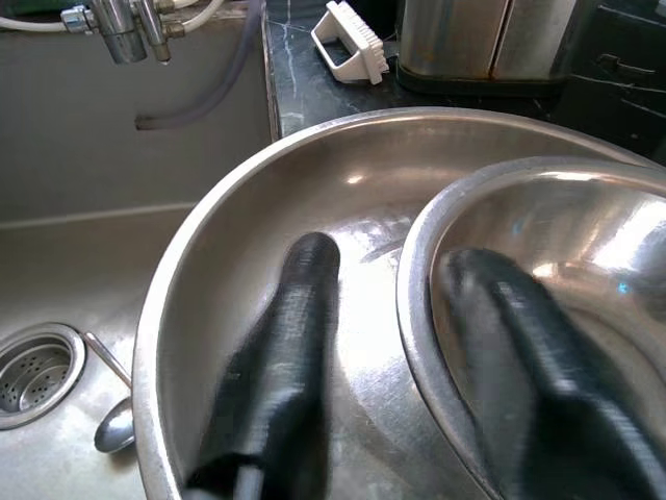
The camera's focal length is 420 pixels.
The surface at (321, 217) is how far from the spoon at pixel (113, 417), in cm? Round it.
Approximately 32cm.
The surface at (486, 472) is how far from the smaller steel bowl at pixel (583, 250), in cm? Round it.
Approximately 10cm.
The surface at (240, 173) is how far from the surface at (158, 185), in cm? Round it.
Approximately 38cm.
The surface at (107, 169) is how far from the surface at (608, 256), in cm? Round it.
Approximately 48cm.
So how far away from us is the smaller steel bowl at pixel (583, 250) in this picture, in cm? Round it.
I'd say 14cm.
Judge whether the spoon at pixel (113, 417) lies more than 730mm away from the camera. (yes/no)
no
